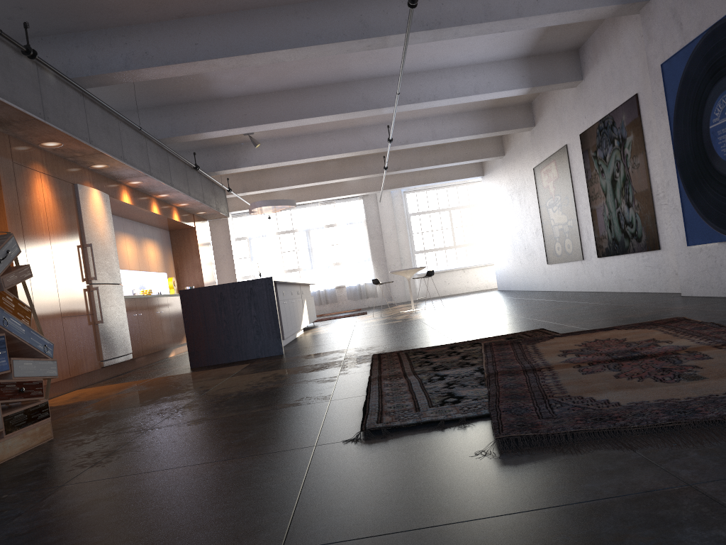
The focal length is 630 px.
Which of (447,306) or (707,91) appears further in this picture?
(447,306)

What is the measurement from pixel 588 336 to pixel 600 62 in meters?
6.10

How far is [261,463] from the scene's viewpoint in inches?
101

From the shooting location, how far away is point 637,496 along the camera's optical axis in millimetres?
1657

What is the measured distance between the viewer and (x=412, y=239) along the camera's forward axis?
71.5 ft

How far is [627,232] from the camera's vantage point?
9353 mm

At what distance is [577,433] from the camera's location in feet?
7.66

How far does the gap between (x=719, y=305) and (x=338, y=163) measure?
1132cm

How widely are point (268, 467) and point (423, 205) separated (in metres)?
19.7

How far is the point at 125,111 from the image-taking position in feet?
32.5

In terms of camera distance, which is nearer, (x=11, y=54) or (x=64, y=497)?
(x=64, y=497)

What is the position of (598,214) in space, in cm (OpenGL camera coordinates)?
(344, 118, -1035)

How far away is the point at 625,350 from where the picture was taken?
392cm

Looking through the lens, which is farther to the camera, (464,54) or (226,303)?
(464,54)

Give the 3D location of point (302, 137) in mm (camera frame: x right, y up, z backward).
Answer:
(-1800, 3062, -12919)

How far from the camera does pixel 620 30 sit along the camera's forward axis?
339 inches

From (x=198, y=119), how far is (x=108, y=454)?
7.76 metres

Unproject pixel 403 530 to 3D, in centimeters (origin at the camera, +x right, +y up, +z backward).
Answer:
(4, -65, -166)

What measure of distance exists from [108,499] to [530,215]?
42.7ft

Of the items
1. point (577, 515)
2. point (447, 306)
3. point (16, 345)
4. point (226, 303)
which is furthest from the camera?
point (447, 306)

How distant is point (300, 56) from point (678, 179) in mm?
4619

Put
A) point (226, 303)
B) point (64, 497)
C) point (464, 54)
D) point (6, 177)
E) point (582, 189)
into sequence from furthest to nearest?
1. point (582, 189)
2. point (464, 54)
3. point (226, 303)
4. point (6, 177)
5. point (64, 497)

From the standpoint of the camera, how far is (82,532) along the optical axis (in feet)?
6.68
